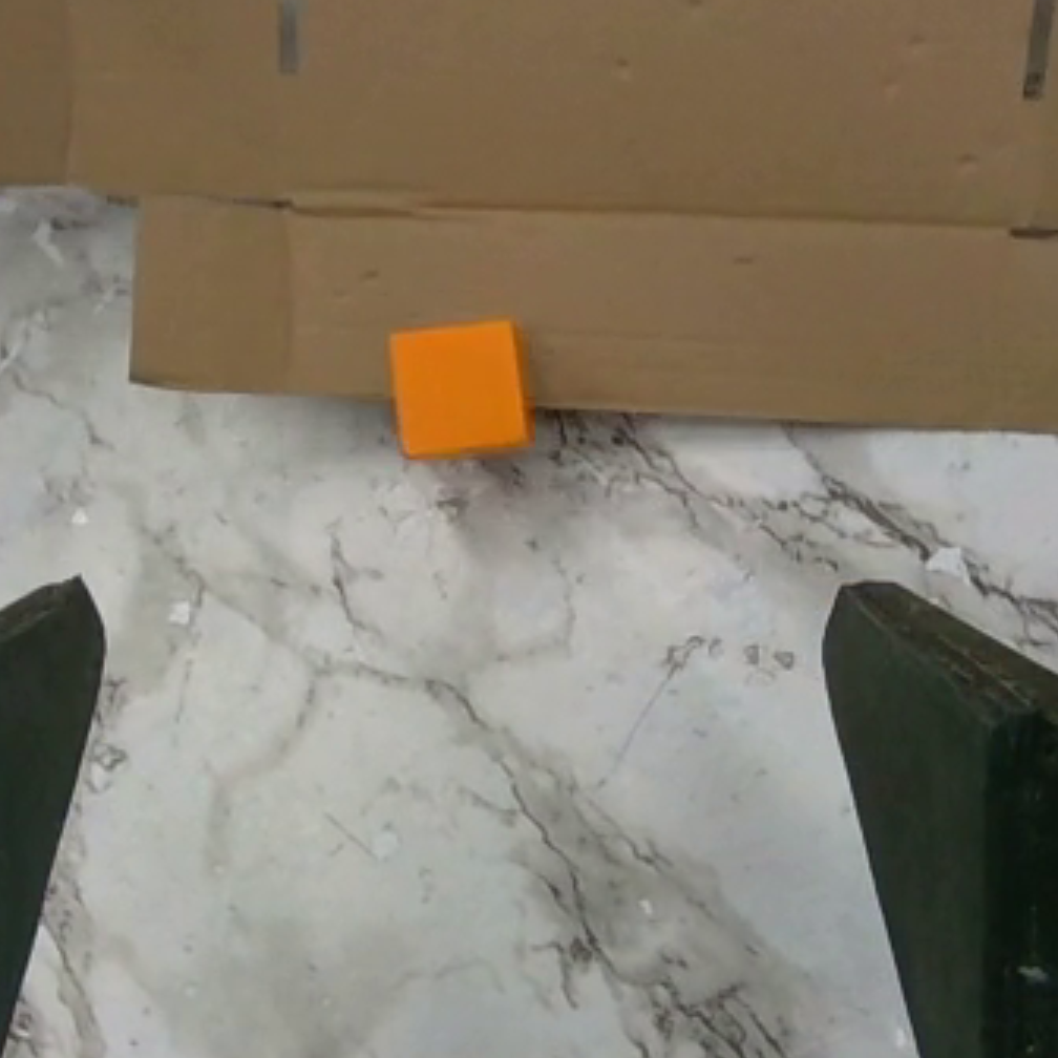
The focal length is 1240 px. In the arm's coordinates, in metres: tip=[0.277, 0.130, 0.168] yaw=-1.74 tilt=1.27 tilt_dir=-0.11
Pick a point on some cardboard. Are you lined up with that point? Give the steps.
Cardboard: pixel (681, 36)
Spot straight below the gripper: (610, 771)
Offset right in the image ≈ 0.031 m
Offset up in the image ≈ 0.159 m
Image right, in the arm's axes = (cos(yaw), sin(yaw)) = (cos(-1.74), sin(-1.74)) = (-0.168, -0.986)
Image up, in the arm's axes = (-sin(yaw), cos(yaw)) = (0.986, -0.168)
Move = offset right × image right + offset up × image up = 0.031 × (-0.168, -0.986) + 0.159 × (0.986, -0.168) = (0.152, -0.057) m
Target = tip + move = (0.277, 0.130) + (0.152, -0.057) = (0.429, 0.073) m
Distance to move = √(0.152² + (-0.057)²) = 0.162 m
Lined up (within 0.02 m)? 0.162 ≥ 0.02, so no
